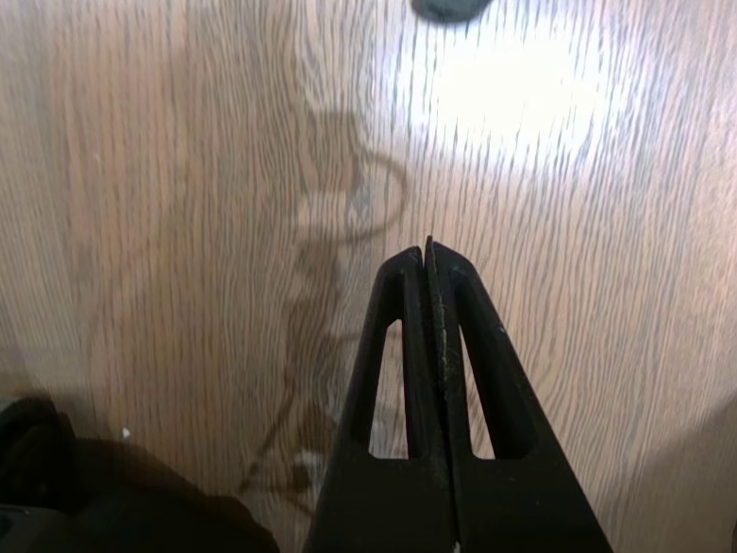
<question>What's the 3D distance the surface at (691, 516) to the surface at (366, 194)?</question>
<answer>43.8 centimetres.</answer>
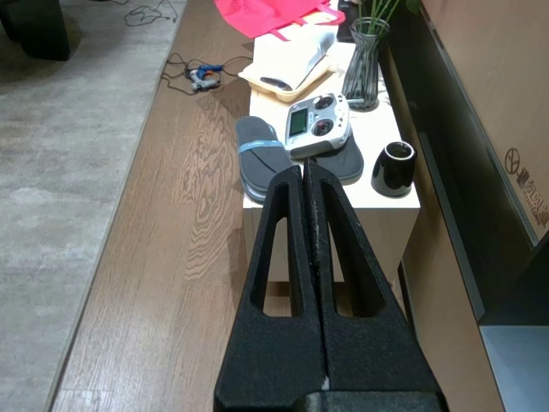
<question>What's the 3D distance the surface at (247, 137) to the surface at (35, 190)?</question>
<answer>90.1 centimetres.</answer>
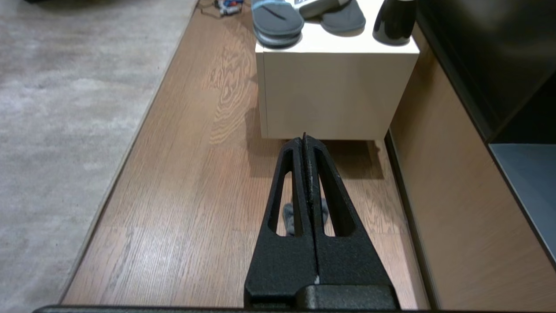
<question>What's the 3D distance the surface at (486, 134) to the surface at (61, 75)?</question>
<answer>154.0 centimetres.</answer>
